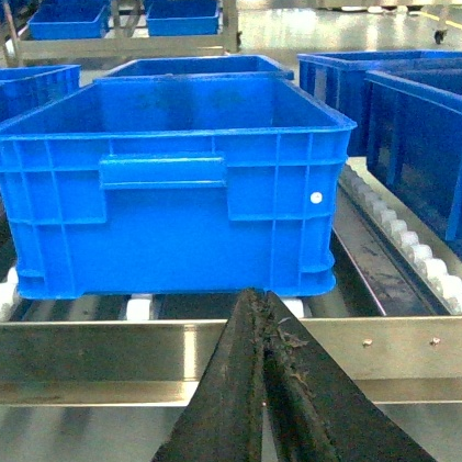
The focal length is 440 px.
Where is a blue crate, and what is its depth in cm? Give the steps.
Position in the image: (194, 192)
Endpoints: (1, 189), (334, 184)
Span in pixels = √((334 - 1)² + (189 - 184)²) = 333 px
Physical span ≈ 28.7 cm
Distance = focal length · physical span / span in pixels = 440 · 28.7 / 333 = 37.9 cm
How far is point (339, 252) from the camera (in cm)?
48.1
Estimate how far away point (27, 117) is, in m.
0.44
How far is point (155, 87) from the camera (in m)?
0.74
